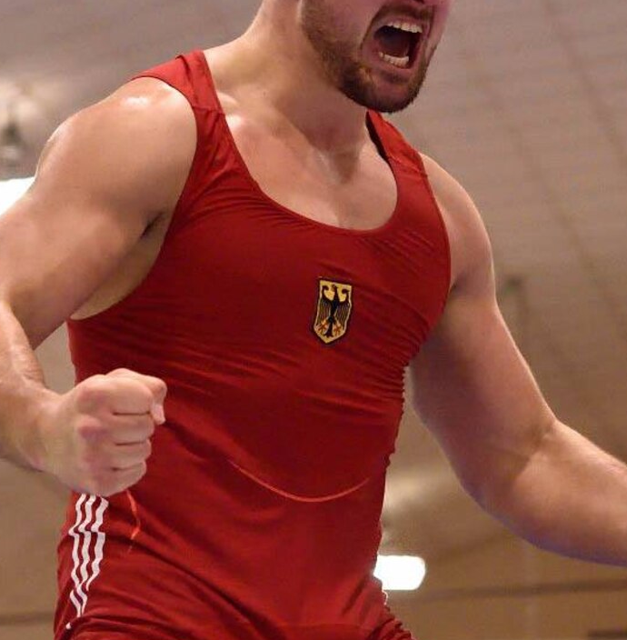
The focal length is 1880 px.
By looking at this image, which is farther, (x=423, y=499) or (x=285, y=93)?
(x=423, y=499)

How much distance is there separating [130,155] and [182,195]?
0.30 feet

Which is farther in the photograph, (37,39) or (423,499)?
(423,499)

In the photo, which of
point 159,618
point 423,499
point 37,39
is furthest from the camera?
point 423,499

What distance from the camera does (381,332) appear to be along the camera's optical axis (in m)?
2.58

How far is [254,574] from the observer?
2.43 meters

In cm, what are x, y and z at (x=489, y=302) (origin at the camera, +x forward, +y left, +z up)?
(288, -27, 3)

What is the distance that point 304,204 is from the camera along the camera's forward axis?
2560 mm

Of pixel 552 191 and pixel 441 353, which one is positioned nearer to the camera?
pixel 441 353

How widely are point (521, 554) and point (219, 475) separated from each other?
1960 centimetres

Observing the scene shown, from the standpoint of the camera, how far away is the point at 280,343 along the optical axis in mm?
2473

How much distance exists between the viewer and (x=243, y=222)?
2.46m

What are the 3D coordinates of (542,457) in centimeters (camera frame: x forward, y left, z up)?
(291, -36, -21)

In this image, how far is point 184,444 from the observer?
245 centimetres

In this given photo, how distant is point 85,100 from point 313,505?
8405 mm

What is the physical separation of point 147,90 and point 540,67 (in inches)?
336

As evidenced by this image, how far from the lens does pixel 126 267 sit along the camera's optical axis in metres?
2.48

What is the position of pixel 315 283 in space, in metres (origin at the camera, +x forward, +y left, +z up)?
(2.48, 0.00, 0.05)

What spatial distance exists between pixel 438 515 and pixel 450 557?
6.32 ft

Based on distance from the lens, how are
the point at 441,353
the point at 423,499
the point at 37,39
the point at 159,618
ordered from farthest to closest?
the point at 423,499 > the point at 37,39 > the point at 441,353 > the point at 159,618

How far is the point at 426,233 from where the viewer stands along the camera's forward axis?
269 cm

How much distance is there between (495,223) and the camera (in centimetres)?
1336

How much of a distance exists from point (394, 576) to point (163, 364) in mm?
14066
